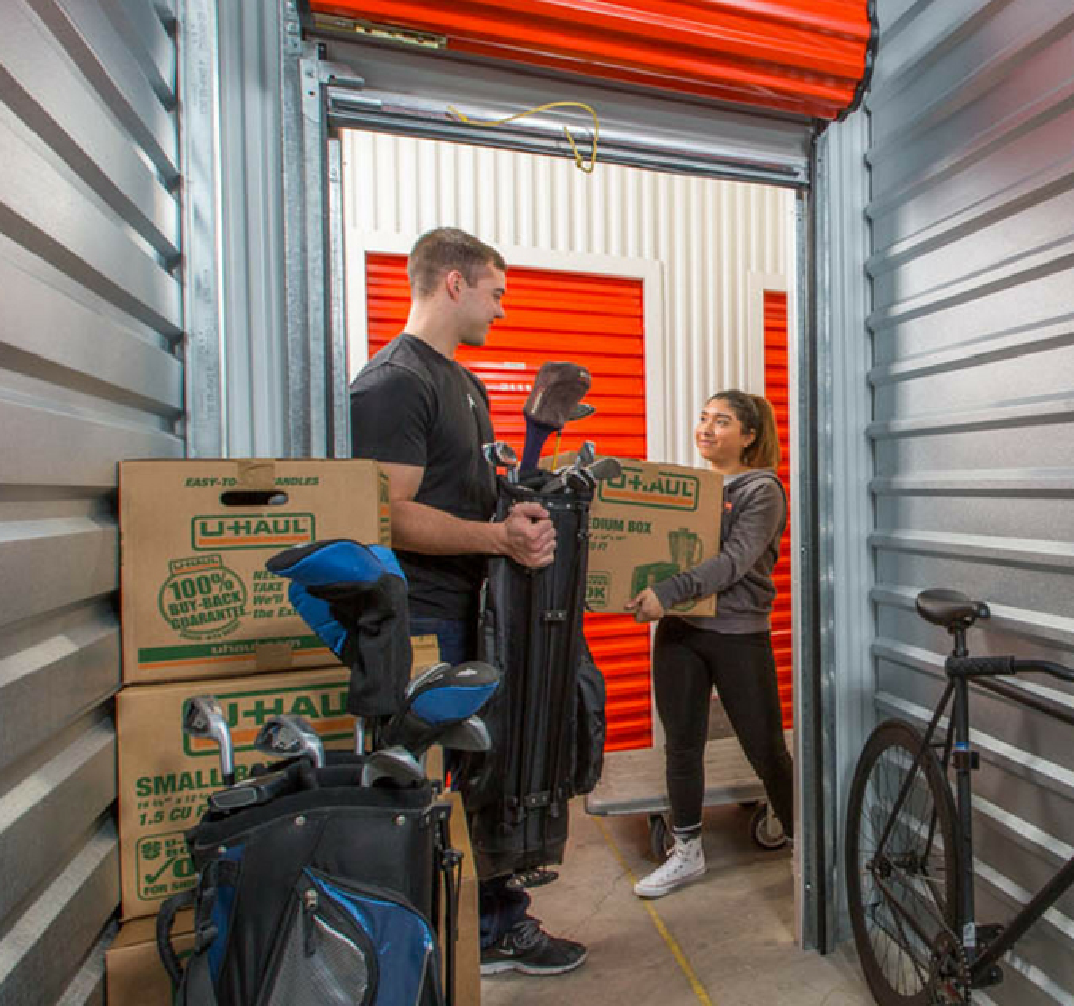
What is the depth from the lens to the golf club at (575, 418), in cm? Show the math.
Edge pixels: (582, 402), (554, 469)
True size across the line of sight ~ 20.5 cm
Size in pixels = sqrt((582 - 554)**2 + (469 - 402)**2) = 73 px
Focal length ~ 720 px
Distance = focal length * true size / size in pixels = 720 * 20.5 / 73 = 202.2 cm
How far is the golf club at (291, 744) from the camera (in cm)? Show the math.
Edge pixels: (257, 737), (325, 754)
True size across the line of sight ~ 10.3 cm
Size in pixels = sqrt((325 - 257)**2 + (754 - 737)**2) = 70 px
Distance = focal length * true size / size in pixels = 720 * 10.3 / 70 = 105.9 cm
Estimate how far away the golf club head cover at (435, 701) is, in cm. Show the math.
Edge pixels: (384, 735), (489, 735)
True size across the line of sight ~ 15.9 cm
Size in pixels = 489 - 384 = 105 px
Distance = focal length * true size / size in pixels = 720 * 15.9 / 105 = 109.0 cm
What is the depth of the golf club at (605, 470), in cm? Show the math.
Edge pixels: (591, 475), (620, 464)
True size across the line of sight ~ 8.4 cm
Size in pixels = sqrt((620 - 591)**2 + (475 - 464)**2) = 31 px
Distance = focal length * true size / size in pixels = 720 * 8.4 / 31 = 195.1 cm
